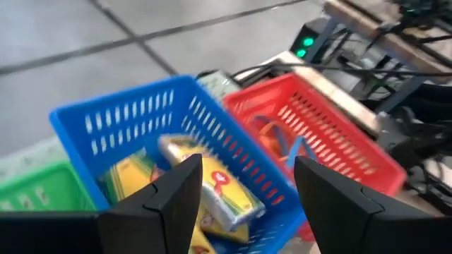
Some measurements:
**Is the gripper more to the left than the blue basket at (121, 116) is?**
no

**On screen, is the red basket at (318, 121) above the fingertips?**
Yes.

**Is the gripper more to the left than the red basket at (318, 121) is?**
yes

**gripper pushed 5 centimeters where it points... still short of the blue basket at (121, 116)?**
yes

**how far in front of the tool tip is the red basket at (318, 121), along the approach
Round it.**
Around 15 centimeters to go.

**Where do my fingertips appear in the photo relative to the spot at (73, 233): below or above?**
The fingertips appear above the spot at (73, 233) in the photo.

